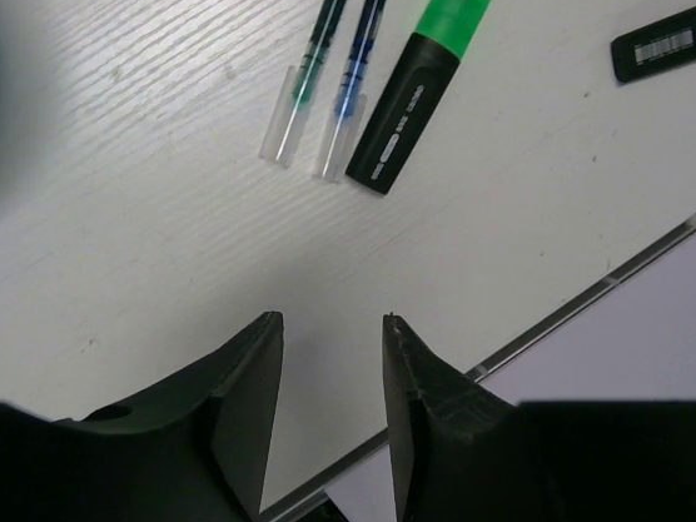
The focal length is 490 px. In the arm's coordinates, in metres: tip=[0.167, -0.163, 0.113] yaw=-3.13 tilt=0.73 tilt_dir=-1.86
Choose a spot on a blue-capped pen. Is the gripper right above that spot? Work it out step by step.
Blue-capped pen: at (342, 127)
Going straight down, the gripper lands at: (287, 263)
Error right in the image ≈ 0.027 m
Error up in the image ≈ 0.066 m
Image right, in the arm's axes = (cos(yaw), sin(yaw)) = (cos(-3.13), sin(-3.13)) = (-1.000, -0.012)
Image up, in the arm's axes = (-sin(yaw), cos(yaw)) = (0.012, -1.000)
Move = error right · image right + error up · image up = 0.027 · (-1.000, -0.012) + 0.066 · (0.012, -1.000) = (-0.026, -0.066) m
Target = tip + move = (0.167, -0.163) + (-0.026, -0.066) = (0.141, -0.229) m
Distance to move = √((-0.026)² + (-0.066)²) = 0.071 m
Lined up (within 0.02 m)? 0.071 ≥ 0.02, so no
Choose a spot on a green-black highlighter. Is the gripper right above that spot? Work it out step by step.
Green-black highlighter: at (437, 45)
Going straight down, the gripper lands at: (287, 263)
Error right in the image ≈ 0.068 m
Error up in the image ≈ 0.102 m
Image right, in the arm's axes = (cos(yaw), sin(yaw)) = (cos(-3.13), sin(-3.13)) = (-1.000, -0.012)
Image up, in the arm's axes = (-sin(yaw), cos(yaw)) = (0.012, -1.000)
Move = error right · image right + error up · image up = 0.068 · (-1.000, -0.012) + 0.102 · (0.012, -1.000) = (-0.067, -0.103) m
Target = tip + move = (0.167, -0.163) + (-0.067, -0.103) = (0.100, -0.266) m
Distance to move = √((-0.067)² + (-0.103)²) = 0.123 m
Lined up (within 0.02 m)? 0.123 ≥ 0.02, so no
